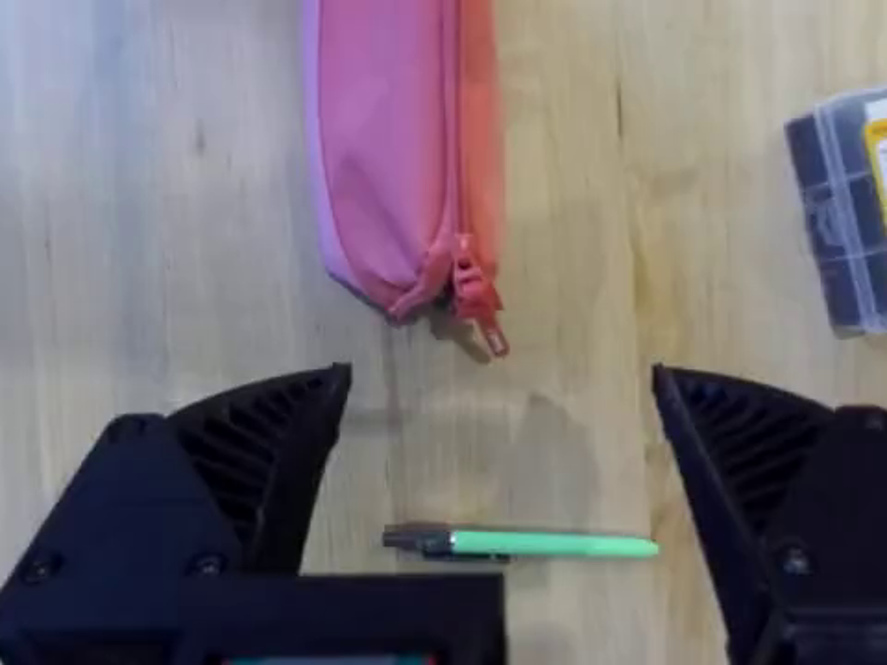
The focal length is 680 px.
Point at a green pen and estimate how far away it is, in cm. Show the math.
Pixel: (525, 544)
Edge pixels: (383, 537), (654, 554)
Apparent size = √((654 - 383)² + (554 - 537)²) = 272 px
True size ≈ 14.3 cm
Distance = focal length · true size / apparent size = 680 · 14.3 / 272 = 35.8 cm
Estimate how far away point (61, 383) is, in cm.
29.1
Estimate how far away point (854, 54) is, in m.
0.41
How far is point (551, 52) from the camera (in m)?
0.36
